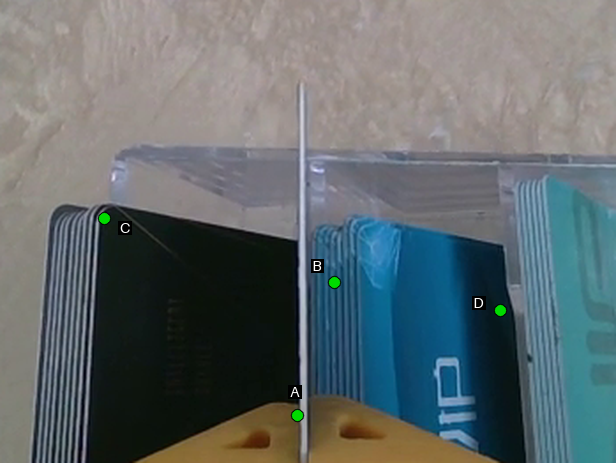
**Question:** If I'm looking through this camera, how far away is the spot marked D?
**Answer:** 12.5 cm.

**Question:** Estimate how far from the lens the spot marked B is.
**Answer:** 10.8 cm.

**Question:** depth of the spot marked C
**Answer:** 9.9 cm.

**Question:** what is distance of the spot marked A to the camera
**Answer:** 8.7 cm.

